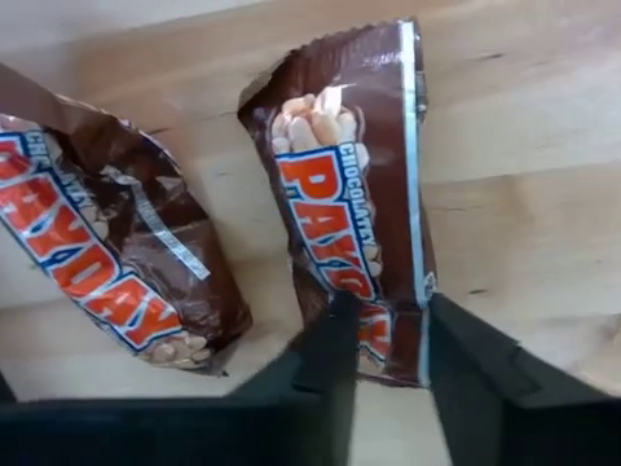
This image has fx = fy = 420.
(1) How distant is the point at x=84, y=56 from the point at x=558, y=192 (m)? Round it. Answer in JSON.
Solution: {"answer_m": 0.12}
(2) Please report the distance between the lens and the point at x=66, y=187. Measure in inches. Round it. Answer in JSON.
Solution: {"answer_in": 4}
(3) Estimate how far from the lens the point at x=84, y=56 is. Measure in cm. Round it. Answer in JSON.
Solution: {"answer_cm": 11}
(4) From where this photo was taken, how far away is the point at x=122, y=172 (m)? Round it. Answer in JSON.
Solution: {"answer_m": 0.10}
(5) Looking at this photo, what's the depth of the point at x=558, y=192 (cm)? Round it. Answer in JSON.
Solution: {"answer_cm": 10}
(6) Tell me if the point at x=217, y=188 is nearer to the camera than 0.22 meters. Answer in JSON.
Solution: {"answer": true}
